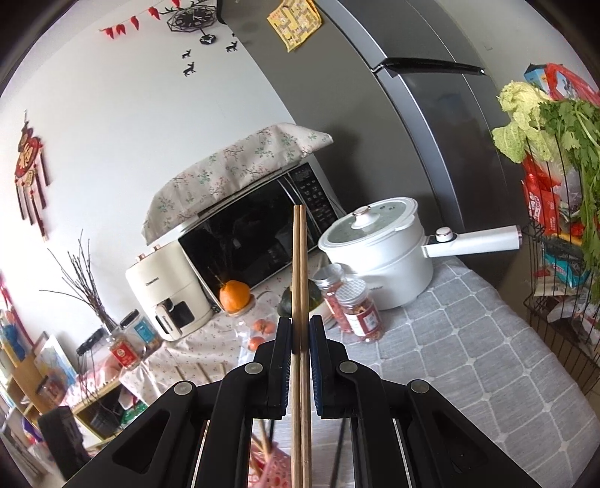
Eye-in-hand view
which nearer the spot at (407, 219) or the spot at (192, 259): The spot at (407, 219).
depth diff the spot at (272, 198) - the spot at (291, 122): -0.262 m.
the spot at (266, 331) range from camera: 0.608 m.
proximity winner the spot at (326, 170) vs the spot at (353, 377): The spot at (353, 377).
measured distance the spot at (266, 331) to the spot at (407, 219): 0.451 m.
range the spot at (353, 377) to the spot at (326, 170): 0.965 m.
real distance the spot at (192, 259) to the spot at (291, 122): 0.737 m.
